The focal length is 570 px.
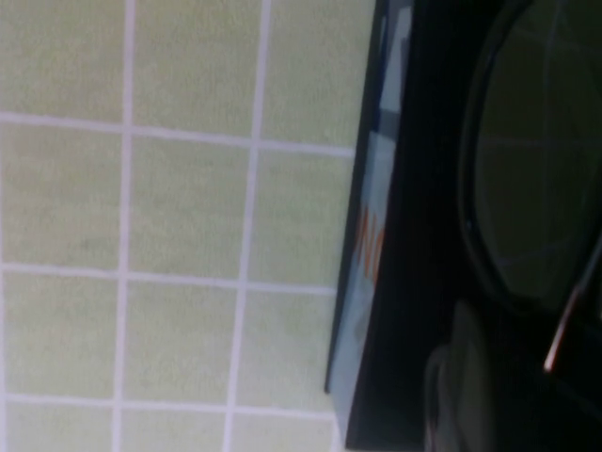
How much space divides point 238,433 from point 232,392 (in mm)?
17

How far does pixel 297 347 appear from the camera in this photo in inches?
7.84

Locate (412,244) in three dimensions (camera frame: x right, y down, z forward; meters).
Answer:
(0.029, 0.002, 0.145)

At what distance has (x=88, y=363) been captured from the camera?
19.4cm

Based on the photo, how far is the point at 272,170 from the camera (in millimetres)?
183

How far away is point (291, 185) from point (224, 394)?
0.08 m

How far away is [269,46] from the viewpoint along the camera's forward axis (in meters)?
0.17

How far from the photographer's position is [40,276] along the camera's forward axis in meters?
0.18

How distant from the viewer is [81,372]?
0.641ft

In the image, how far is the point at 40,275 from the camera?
185 mm

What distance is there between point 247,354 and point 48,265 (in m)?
0.07

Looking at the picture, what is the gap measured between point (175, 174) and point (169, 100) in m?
0.02

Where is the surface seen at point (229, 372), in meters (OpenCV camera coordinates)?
(-0.025, 0.047, 0.200)

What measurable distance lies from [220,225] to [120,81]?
0.05 m

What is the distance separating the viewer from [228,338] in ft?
0.64

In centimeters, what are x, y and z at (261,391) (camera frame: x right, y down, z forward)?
(-1.4, 5.4, 20.3)

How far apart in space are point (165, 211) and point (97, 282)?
33 mm

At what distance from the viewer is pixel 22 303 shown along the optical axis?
0.19 meters
